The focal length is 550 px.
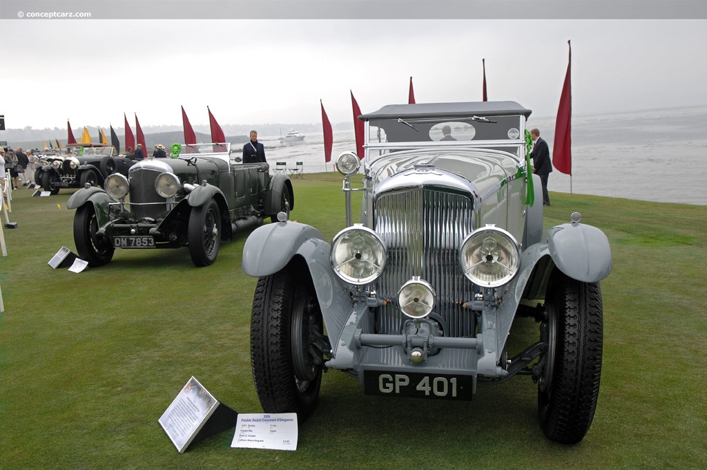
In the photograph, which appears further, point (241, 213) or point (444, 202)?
point (241, 213)

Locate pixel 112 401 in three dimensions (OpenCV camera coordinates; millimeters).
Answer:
(-1401, 968, 3168)

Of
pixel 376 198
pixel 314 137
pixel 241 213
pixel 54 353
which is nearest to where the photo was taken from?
pixel 376 198

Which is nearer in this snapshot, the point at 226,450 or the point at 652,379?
the point at 226,450

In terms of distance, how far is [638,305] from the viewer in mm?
4734

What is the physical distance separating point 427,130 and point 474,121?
37 centimetres

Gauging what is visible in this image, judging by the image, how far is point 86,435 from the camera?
280 cm

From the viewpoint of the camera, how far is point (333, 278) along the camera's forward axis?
3.03 meters

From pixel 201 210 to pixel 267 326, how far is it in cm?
407

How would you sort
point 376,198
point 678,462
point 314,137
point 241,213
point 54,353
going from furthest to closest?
point 314,137, point 241,213, point 54,353, point 376,198, point 678,462

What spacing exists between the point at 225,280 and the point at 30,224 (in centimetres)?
665

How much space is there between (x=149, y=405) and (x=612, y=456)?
2.43m

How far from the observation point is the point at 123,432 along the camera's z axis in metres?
2.84

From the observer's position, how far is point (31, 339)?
4.20 metres

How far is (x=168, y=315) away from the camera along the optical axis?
4.77 m

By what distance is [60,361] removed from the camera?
3.78 metres

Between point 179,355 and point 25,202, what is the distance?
44.3 ft

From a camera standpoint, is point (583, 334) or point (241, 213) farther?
point (241, 213)

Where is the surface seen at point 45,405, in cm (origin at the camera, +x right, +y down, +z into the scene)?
(-177, 98, 313)

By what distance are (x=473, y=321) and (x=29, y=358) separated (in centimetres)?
308

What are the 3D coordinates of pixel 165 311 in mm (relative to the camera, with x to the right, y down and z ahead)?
(-1689, 685, 4898)

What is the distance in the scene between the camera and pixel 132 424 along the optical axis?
2.92 metres

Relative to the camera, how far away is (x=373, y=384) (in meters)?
2.54
